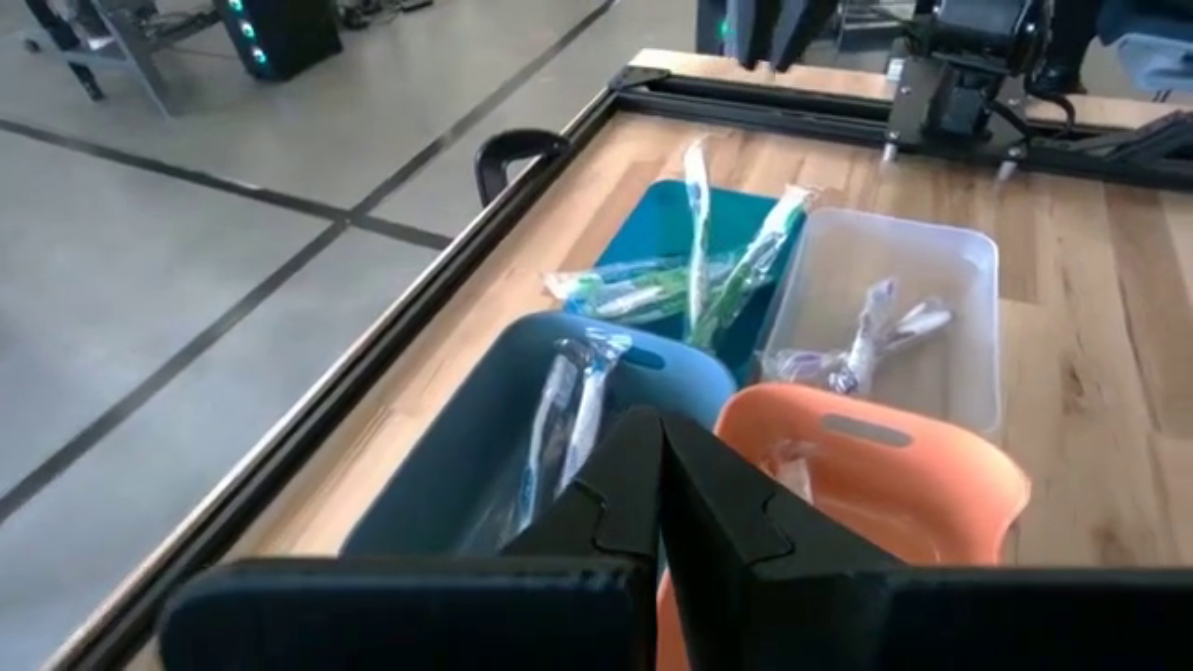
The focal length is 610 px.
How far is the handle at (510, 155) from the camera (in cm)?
63.9
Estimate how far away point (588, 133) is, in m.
0.678
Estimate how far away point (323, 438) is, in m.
0.414
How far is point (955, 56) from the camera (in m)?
0.555
